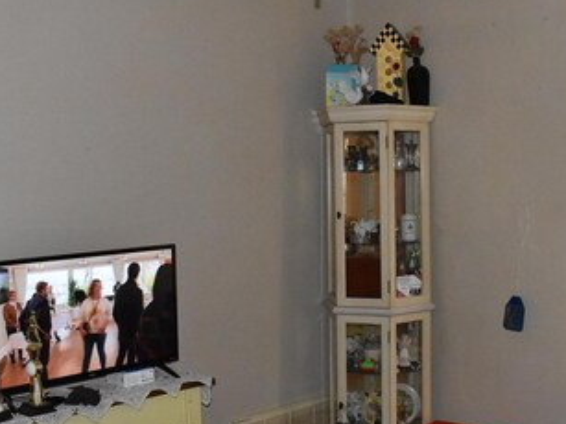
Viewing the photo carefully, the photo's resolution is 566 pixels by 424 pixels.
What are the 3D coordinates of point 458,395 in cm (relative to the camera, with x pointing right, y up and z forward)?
(84, -87, 426)

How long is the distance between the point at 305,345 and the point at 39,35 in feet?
6.35

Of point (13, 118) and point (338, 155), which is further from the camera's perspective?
point (338, 155)

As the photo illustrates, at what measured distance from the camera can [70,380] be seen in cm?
332

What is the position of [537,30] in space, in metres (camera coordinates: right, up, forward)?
(1.11, 0.79, 3.87)

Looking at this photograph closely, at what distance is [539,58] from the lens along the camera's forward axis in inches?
152

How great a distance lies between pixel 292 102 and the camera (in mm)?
4364

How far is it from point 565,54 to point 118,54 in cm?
187

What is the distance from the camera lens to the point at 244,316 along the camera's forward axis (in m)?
4.19

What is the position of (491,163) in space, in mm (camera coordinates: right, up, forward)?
(948, 222, 4055)

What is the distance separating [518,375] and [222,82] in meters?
1.88

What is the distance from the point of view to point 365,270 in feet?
13.6

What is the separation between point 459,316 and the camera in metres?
4.22

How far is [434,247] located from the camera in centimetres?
431

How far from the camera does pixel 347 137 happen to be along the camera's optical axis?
4152 millimetres

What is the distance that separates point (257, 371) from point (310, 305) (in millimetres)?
445

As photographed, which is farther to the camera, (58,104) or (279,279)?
(279,279)

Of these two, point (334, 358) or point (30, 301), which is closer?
point (30, 301)

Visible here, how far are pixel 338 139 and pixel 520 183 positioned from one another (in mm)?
848

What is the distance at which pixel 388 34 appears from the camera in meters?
4.17

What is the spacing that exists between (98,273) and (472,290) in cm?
176
